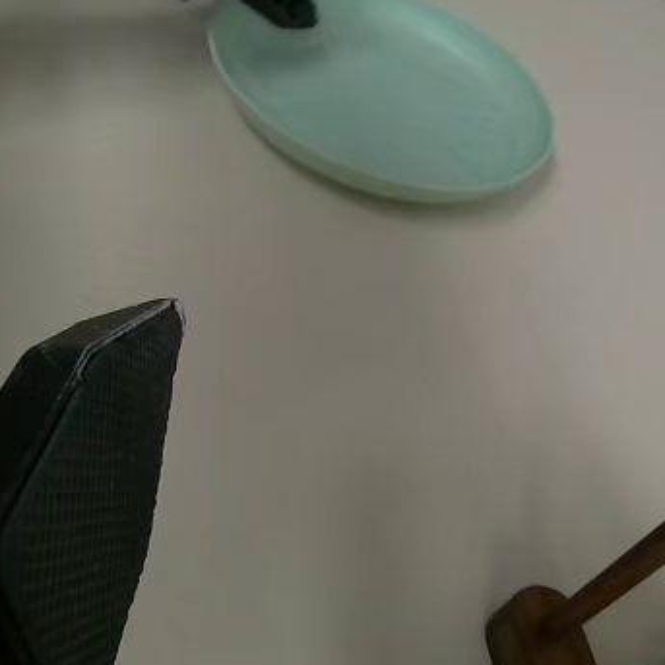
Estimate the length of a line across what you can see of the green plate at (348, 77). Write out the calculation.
Actual size ≈ 19.4 cm
Opposite edges: (214, 19), (545, 162)
Size in pixels = √((545 − 214)² + (162 − 19)²) = 361 px
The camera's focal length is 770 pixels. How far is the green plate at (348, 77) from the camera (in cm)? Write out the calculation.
Distance = focal length × actual size / size in pixels = 770 × 19.4 / 361 = 41.4 cm
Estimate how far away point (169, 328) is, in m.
0.098
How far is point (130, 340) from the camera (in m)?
0.084
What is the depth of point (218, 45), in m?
0.391
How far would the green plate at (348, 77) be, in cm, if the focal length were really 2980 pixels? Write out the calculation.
Distance = focal length × actual size / size in pixels = 2980 × 19.4 / 361 = 160.1 cm
